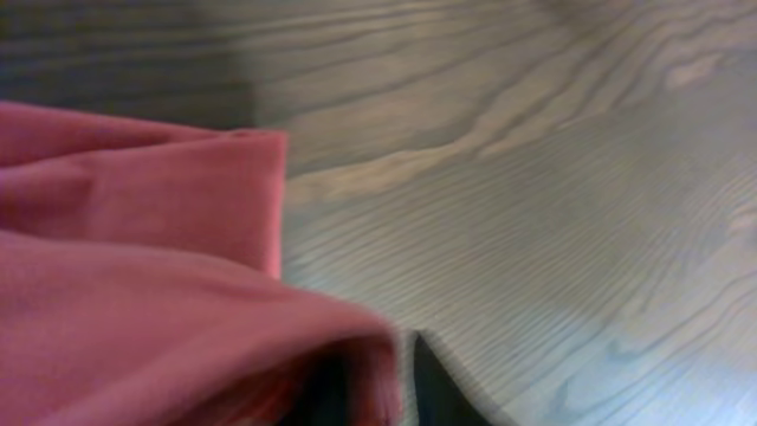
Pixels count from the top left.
<question>Which way, and how far, should the hand shift sideways to be centered on the fabric @ (x=159, y=333)?</question>
<answer>left: 6.6 cm</answer>
<question>Estimate how far from the lens the fabric @ (x=159, y=333) is.</question>
<answer>11.5 cm</answer>
